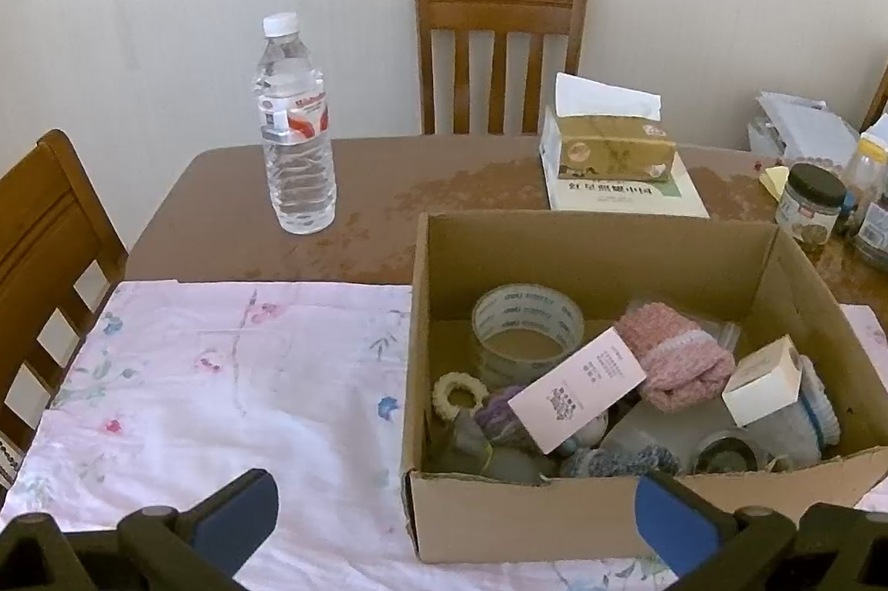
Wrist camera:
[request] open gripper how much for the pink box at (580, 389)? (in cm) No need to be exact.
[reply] 4 centimetres
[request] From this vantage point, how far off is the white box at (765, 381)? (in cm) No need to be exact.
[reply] 29 centimetres
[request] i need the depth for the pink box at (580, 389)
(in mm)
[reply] 329 millimetres
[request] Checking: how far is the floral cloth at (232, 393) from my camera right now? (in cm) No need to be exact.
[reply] 41 centimetres
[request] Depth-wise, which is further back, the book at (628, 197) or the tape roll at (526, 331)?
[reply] The book
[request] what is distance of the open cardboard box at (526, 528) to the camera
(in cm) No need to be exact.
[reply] 29 centimetres
